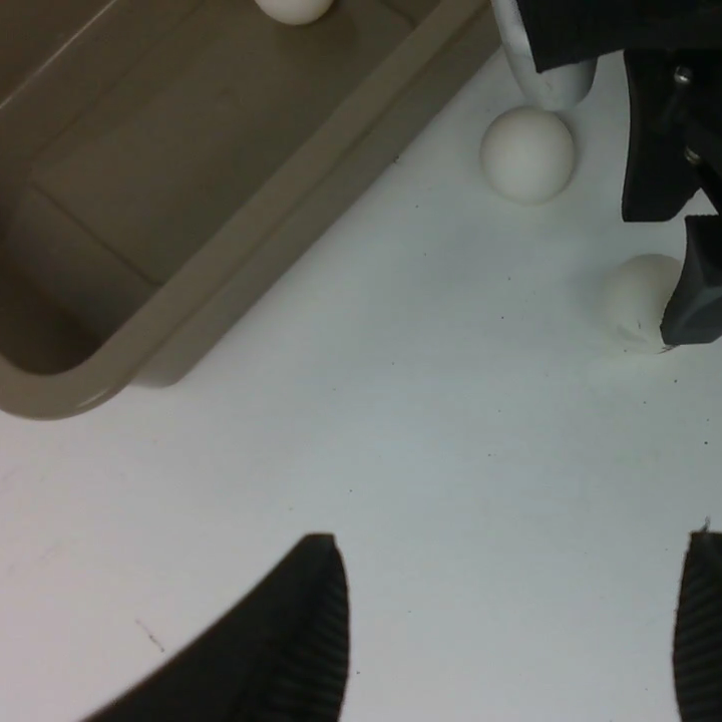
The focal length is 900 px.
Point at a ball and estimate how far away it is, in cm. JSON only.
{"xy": [529, 146], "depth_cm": 37.9}
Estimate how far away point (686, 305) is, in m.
0.293
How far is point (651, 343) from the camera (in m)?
0.365
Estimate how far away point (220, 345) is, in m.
0.396
